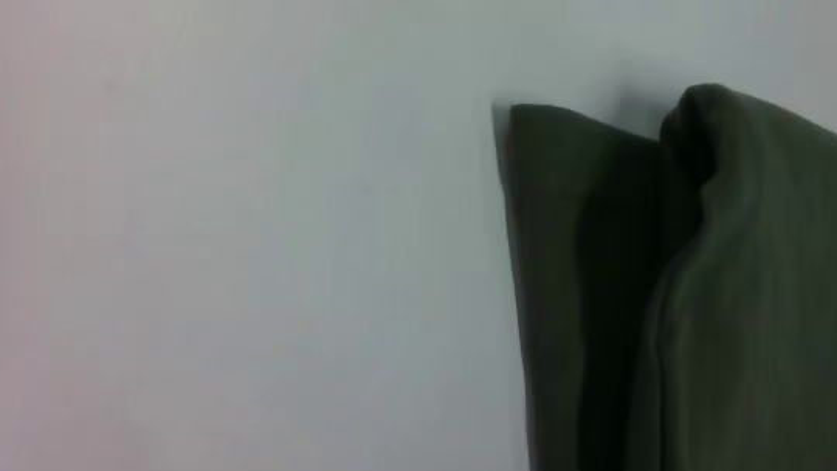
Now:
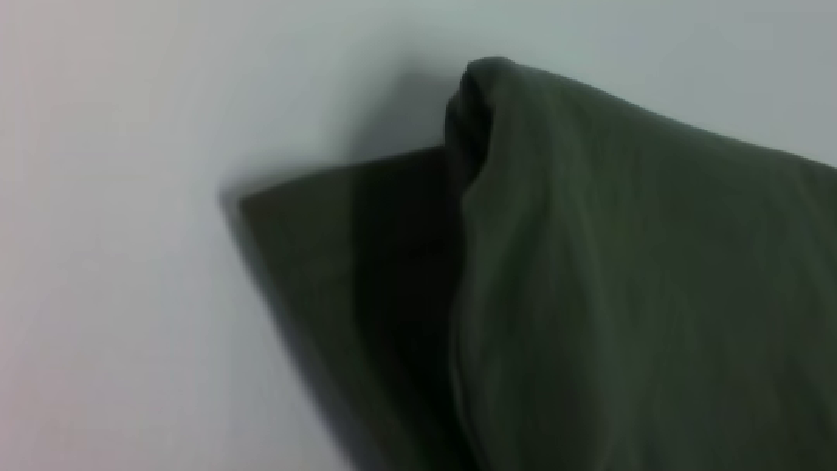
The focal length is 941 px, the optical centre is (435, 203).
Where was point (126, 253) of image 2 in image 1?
[444, 217]
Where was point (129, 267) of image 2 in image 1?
[446, 228]
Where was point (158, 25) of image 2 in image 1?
[458, 44]
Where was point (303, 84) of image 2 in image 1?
[555, 93]
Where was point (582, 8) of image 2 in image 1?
[759, 36]
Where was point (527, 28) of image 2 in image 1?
[717, 52]
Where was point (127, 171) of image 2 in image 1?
[442, 155]
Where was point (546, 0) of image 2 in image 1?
[731, 29]
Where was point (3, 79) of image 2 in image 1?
[363, 82]
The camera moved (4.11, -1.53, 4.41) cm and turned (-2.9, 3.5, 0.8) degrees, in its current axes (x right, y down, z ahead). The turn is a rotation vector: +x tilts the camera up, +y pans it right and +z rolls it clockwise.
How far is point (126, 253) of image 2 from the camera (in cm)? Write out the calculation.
In image 1: (444, 217)
Lens distortion: small
Without the rotation = (444, 217) rotated by (2.9, -3.5, -0.8) degrees = (386, 170)
Disparity in x = 386 − 126 = 260 px
Pixels from centre = 386 − 435 = -49 px
Depth = (focal length × move right − pixels from centre × move ahead) ÷ disparity = (941 × 4.11 − (-49) × 4.41) ÷ 260 = (3867.51 − (-216.09)) ÷ 260 = 4083.6 ÷ 260 = 15.7 cm
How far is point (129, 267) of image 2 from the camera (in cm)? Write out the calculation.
In image 1: (446, 228)
Lens distortion: small
Without the rotation = (446, 228) rotated by (2.9, -3.5, -0.8) degrees = (388, 181)
Disparity in x = 388 − 129 = 259 px
Pixels from centre = 388 − 435 = -47 px
Depth = (focal length × move right − pixels from centre × move ahead) ÷ disparity = (941 × 4.11 − (-47) × 4.41) ÷ 259 = (3867.51 − (-207.27)) ÷ 259 = 4074.78 ÷ 259 = 15.7 cm
